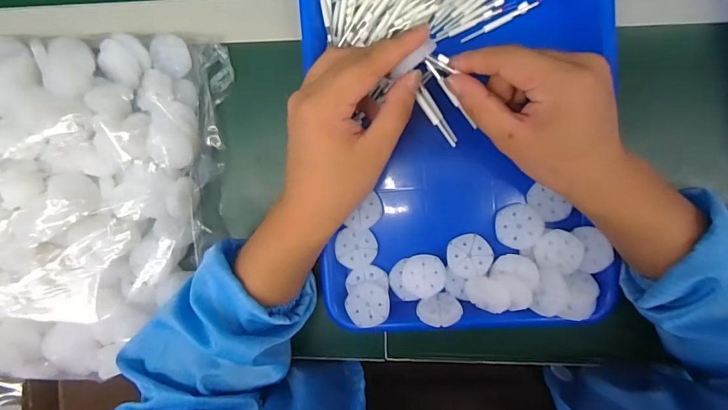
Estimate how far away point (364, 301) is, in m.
0.372
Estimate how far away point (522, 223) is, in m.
0.364
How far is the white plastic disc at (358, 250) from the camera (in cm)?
37.8
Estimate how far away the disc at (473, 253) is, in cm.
36.8
